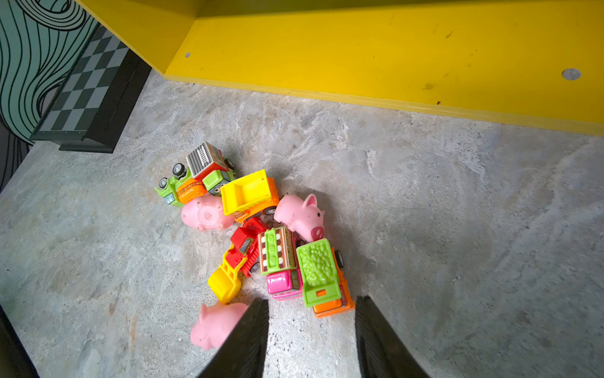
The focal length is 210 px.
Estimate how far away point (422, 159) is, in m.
0.171
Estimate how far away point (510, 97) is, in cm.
15.4
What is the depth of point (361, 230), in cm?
17.0
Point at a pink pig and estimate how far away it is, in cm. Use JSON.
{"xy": [299, 214], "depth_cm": 15.9}
